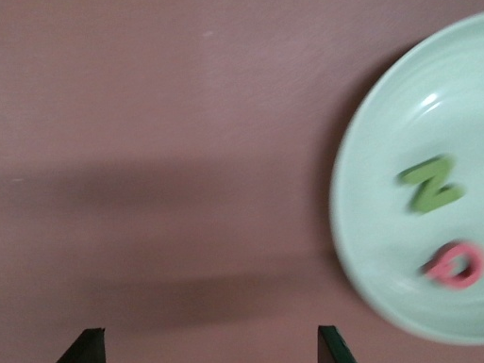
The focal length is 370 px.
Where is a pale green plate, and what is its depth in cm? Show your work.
Pixel: (456, 99)
Edges: (432, 36), (432, 338)
Size in the image = 338 − 36 = 302 px
Real size ≈ 18.3 cm
Depth = focal length × real size / size in the image = 370 × 18.3 / 302 = 22.4 cm
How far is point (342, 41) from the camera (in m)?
0.216
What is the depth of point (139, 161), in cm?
22.6
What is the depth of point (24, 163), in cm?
22.4
